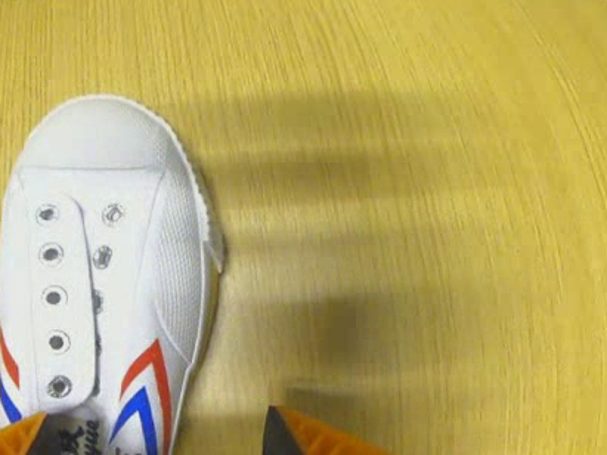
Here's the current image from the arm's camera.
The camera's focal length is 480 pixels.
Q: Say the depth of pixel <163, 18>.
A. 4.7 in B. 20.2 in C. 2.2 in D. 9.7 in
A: D
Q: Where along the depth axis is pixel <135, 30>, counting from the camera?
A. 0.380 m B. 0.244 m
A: B
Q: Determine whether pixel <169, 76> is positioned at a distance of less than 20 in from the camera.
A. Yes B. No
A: A
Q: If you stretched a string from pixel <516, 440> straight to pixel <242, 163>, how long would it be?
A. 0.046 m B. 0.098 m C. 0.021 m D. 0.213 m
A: D
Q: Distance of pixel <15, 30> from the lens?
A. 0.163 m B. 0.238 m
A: B
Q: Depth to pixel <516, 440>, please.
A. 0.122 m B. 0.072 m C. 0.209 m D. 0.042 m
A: C
